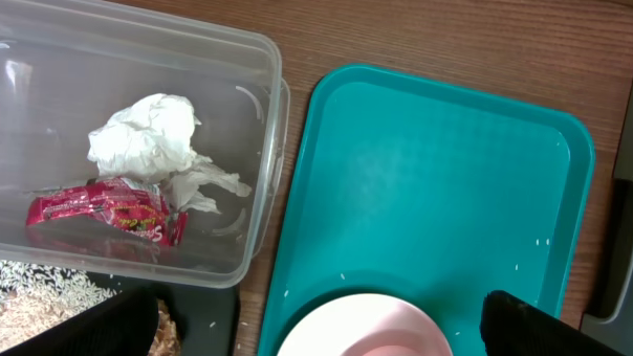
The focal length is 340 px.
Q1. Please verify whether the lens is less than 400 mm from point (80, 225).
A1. Yes.

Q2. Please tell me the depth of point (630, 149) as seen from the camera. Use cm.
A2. 35.4 cm or so.

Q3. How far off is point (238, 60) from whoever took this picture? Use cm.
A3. That's 31.8 cm.

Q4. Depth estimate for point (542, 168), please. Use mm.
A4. It's 363 mm away.

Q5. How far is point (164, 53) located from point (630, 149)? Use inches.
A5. approx 19.2 in

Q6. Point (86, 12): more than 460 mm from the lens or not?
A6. No.

